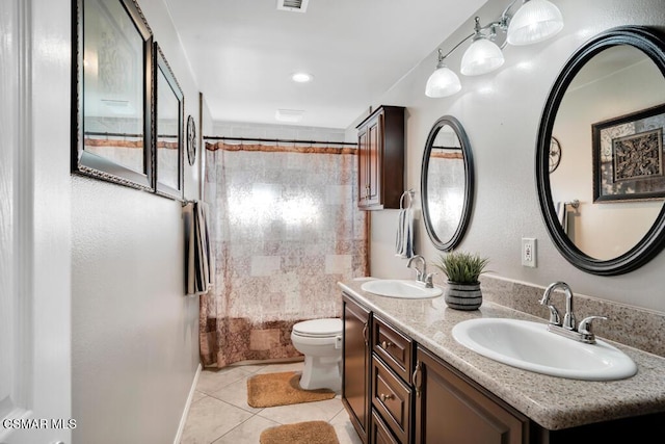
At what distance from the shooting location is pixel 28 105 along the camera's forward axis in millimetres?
543

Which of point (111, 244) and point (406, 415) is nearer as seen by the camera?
point (111, 244)

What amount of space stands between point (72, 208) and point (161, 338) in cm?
109

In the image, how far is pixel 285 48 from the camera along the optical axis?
7.84 feet

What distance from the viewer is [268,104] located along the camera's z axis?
11.8 ft

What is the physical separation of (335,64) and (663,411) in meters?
2.49

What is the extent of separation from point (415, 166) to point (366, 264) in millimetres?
1358

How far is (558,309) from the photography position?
1.40 meters

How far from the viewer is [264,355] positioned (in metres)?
3.51

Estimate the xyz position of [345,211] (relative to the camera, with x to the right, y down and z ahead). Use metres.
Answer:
(0.13, -0.10, 3.68)

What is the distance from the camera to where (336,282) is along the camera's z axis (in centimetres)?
363

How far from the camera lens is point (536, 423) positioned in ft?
2.78

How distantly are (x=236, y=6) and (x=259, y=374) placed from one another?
9.10ft

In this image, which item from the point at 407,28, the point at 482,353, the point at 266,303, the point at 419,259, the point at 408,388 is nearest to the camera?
the point at 482,353

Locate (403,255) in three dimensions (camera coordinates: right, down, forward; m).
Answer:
(0.50, 0.23, 2.59)

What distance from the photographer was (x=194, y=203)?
2.52m

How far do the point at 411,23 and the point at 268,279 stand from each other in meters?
2.42

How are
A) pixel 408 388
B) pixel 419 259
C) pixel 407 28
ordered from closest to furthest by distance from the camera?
1. pixel 408 388
2. pixel 407 28
3. pixel 419 259

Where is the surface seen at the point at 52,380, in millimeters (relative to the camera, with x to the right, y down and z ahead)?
(-457, 258, 605)

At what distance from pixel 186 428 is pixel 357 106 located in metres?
3.01

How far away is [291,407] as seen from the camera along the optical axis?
265cm

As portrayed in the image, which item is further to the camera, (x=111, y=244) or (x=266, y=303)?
(x=266, y=303)
